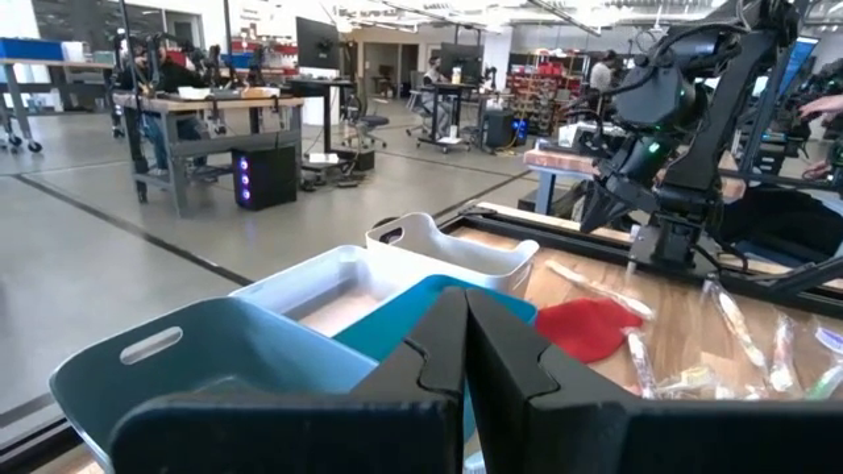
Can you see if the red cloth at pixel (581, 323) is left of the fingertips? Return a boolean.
False
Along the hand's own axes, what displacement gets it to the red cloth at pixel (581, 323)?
Measured from the fingertips in the tool frame, the red cloth at pixel (581, 323) lies 6.9 inches right, 8.2 inches down and 13.6 inches forward.
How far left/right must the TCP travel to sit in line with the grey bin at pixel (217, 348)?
The side offset from the fingertips to the grey bin at pixel (217, 348) works out to 7.8 inches left.
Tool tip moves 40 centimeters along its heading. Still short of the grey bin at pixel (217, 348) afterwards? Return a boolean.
False
